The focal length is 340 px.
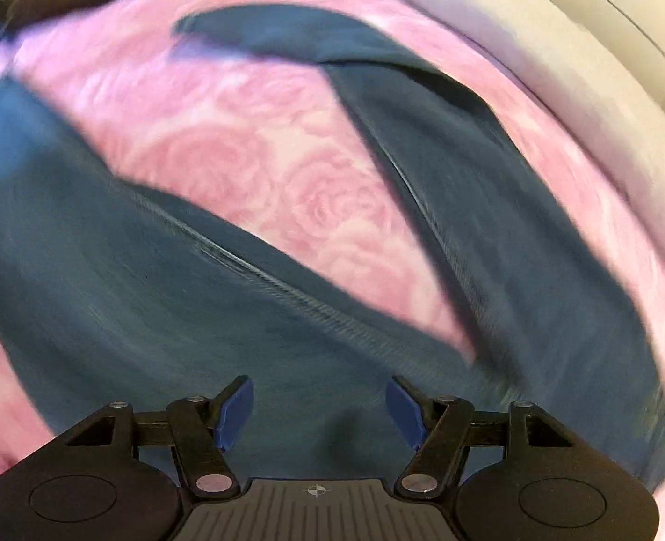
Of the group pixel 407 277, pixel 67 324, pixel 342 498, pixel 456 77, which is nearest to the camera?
pixel 342 498

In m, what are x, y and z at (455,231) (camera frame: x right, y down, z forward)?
(0.100, -0.033, 0.274)

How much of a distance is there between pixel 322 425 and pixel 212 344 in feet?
0.267

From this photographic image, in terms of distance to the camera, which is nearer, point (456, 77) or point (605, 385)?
point (605, 385)

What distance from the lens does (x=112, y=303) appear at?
193 millimetres

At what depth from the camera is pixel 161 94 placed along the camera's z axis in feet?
0.946

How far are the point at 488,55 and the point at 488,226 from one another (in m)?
0.359

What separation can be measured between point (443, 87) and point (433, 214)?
182 mm

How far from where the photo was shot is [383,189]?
287 millimetres

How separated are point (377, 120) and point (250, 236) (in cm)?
17.6

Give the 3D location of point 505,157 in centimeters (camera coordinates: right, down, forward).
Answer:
(18.6, -12.5, 33.3)

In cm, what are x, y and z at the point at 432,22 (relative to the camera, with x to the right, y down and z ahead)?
(16.7, -40.6, 44.8)

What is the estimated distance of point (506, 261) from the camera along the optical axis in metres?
0.273

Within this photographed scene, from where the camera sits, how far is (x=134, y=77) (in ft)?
0.986

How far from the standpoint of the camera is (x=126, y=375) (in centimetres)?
17.7

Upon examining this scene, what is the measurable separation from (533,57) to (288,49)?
35.4 centimetres

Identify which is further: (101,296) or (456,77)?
(456,77)

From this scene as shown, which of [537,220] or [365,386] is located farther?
[537,220]

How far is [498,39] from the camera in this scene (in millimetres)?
408

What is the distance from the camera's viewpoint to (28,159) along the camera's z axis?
0.217 meters

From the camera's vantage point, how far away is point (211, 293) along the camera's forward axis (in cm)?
21.1

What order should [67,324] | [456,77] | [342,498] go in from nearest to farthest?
[342,498], [67,324], [456,77]

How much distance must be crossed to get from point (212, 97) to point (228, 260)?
184 millimetres
